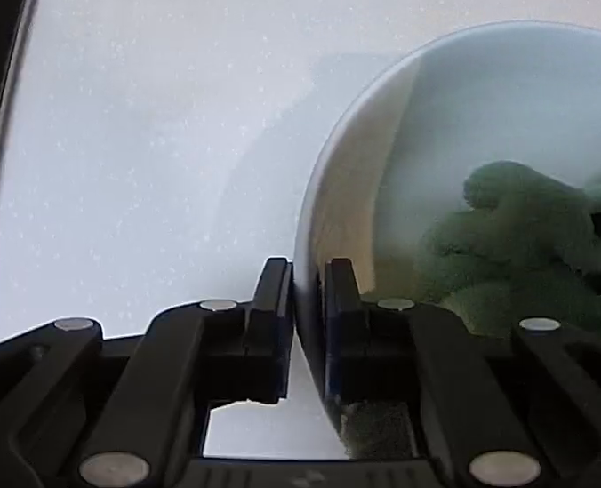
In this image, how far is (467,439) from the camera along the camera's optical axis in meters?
0.069

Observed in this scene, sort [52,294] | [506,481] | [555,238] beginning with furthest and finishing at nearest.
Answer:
[52,294] → [555,238] → [506,481]

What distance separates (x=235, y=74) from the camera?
0.250 meters

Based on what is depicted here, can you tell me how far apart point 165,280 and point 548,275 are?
12.1 cm

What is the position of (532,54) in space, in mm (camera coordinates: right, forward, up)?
(67, 176, 53)

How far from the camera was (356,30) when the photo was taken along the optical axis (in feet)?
0.859

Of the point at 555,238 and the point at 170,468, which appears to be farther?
the point at 555,238

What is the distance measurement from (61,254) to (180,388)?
152 millimetres

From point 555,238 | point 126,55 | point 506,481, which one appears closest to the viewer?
point 506,481

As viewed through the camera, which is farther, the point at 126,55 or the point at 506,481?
the point at 126,55

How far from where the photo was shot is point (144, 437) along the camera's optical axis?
0.070 metres

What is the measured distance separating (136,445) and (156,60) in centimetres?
20.6

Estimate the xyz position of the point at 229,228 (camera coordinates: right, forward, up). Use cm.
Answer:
(-2.4, 22.7, 0.5)

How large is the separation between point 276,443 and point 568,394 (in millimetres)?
138

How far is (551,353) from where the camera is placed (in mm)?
85

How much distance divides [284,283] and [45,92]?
158 mm

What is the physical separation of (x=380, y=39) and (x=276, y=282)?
0.540ft

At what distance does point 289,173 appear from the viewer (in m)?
0.236

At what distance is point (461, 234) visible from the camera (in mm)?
192

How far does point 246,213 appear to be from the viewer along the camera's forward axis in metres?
0.229

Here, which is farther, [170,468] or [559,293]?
[559,293]

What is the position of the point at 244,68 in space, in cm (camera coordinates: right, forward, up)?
(-2.2, 25.1, 6.8)

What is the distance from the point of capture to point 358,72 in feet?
0.835
